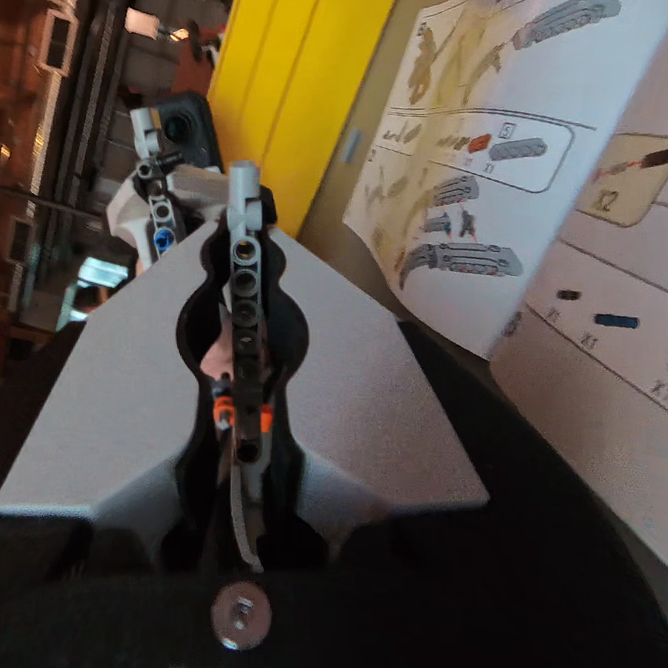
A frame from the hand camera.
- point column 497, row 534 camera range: 69 mm
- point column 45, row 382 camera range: 77 mm
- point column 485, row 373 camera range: 166 mm
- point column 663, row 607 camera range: 108 mm
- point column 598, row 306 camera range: 120 mm
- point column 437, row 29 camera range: 245 mm
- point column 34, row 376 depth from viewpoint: 77 mm
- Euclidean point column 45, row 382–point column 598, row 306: 112 mm
